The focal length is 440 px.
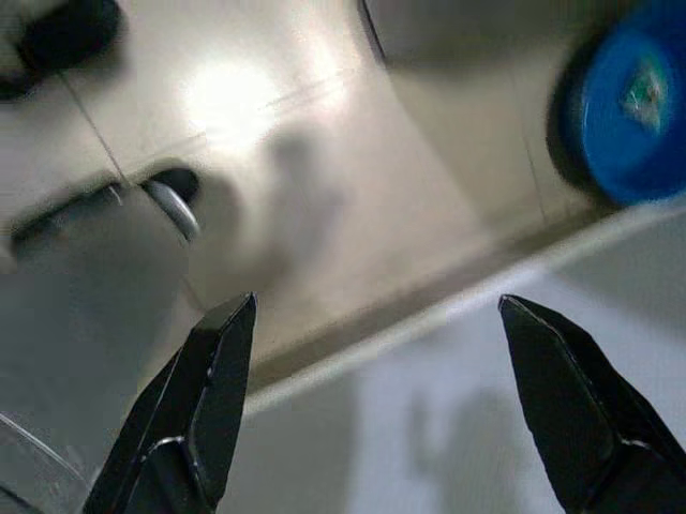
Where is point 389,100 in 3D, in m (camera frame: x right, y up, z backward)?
(0.067, 0.221, -0.637)

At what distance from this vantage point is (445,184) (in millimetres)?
690

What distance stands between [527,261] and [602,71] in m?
0.304

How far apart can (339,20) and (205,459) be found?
627 mm

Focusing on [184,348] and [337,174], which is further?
[337,174]

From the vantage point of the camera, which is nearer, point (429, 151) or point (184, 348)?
point (184, 348)

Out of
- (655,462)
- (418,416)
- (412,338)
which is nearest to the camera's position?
(655,462)

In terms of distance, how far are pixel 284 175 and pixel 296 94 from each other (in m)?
0.117

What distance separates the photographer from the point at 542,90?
0.674m

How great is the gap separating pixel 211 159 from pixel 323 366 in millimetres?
358

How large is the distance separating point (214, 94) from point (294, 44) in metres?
0.132

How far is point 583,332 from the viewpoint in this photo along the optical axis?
89 mm

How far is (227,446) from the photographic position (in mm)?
85

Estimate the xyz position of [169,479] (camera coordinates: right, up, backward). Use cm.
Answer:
(-2.8, -3.6, -6.8)

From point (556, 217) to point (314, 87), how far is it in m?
0.446

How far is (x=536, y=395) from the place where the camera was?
95mm

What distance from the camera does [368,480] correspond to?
0.459m

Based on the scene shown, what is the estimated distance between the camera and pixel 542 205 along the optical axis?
2.388 feet

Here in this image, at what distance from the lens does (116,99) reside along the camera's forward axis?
58.3 cm

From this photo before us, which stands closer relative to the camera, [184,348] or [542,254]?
[184,348]

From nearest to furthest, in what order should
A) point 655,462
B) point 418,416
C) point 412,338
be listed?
point 655,462, point 418,416, point 412,338

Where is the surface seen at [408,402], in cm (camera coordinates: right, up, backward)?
(8.0, -18.5, -53.1)

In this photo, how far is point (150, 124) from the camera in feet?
1.975
